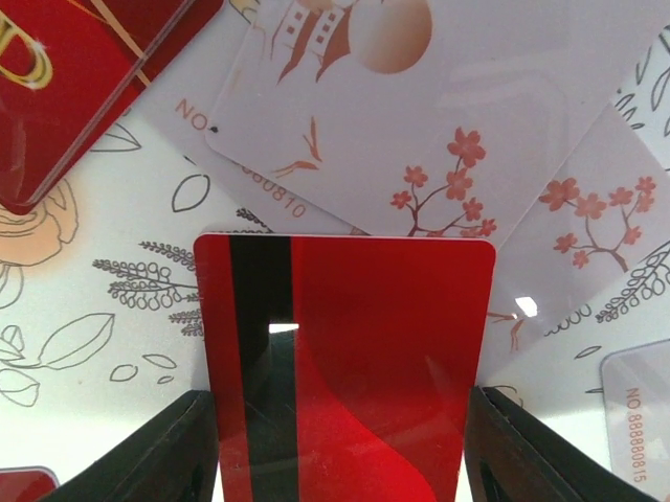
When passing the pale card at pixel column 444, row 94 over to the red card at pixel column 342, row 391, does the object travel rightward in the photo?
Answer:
No.
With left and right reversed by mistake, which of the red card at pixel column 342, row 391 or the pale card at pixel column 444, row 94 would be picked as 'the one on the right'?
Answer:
The red card.
